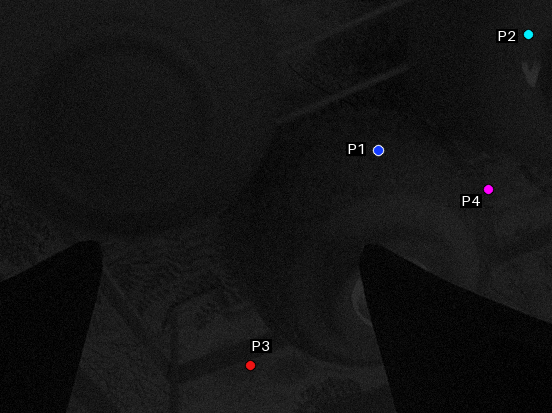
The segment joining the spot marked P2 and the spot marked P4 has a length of 16 centimeters.
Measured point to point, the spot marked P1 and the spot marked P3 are 20 centimeters apart.
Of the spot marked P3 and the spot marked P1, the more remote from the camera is the spot marked P3.
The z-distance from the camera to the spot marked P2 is 14 centimeters.
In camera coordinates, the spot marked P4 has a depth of 28 centimeters.
